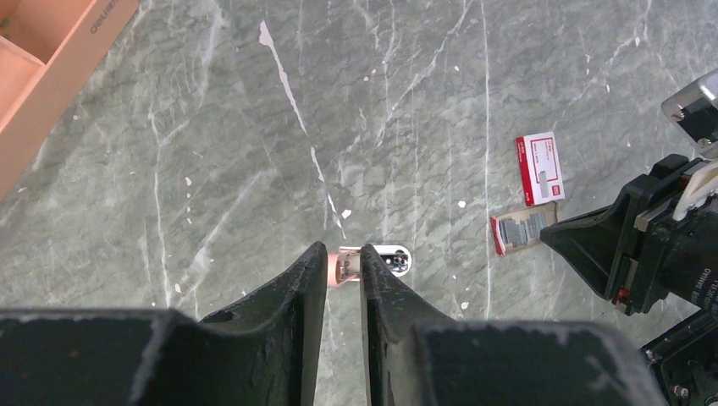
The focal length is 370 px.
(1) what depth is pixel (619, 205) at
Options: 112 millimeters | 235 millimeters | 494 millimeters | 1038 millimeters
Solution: 235 millimeters
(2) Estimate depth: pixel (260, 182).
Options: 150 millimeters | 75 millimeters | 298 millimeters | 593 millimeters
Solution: 298 millimeters
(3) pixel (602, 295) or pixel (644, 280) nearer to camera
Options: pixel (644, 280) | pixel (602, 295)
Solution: pixel (644, 280)
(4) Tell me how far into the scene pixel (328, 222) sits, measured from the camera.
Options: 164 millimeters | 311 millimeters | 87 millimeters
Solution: 311 millimeters
